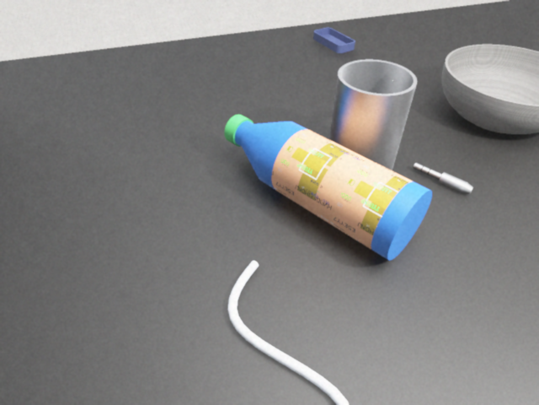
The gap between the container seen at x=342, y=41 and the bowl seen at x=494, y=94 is 17.0 cm.
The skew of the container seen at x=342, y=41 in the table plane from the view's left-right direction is 58°.
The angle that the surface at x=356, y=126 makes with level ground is 90°.
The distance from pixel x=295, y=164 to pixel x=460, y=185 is 17.2 cm.
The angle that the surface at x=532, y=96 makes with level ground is 40°.
